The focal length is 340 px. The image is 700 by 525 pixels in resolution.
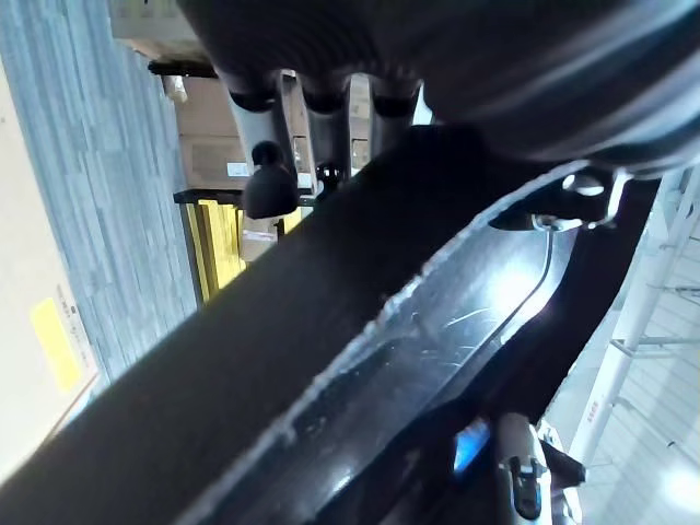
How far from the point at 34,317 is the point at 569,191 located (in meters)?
0.437

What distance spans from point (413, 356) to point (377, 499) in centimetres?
7.2

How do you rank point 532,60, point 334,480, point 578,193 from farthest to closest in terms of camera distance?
point 334,480, point 578,193, point 532,60

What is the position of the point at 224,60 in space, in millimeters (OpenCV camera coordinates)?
(-24, -40, 63)

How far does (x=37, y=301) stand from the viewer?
13.01 inches

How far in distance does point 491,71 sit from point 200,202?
1.523 m

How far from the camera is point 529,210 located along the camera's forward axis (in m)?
0.083

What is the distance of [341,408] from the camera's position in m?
0.131

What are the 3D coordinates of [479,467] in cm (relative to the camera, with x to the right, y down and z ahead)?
(6.4, 9.6, 17.3)

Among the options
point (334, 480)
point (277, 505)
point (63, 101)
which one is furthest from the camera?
point (63, 101)

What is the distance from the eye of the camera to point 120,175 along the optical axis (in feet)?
3.424

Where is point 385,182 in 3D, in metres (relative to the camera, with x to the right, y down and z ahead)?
(0.006, -0.020, 0.068)

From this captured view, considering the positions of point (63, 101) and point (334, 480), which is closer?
point (334, 480)

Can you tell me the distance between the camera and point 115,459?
47 millimetres

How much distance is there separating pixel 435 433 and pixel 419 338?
6.7 centimetres

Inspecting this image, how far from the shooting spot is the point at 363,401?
0.457 feet

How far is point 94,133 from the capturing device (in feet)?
3.049

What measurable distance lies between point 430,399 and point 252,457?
0.145 m

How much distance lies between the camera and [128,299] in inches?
44.05

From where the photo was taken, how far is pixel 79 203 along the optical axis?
2.944 ft

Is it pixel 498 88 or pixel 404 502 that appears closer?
pixel 498 88

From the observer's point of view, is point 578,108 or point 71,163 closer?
point 578,108
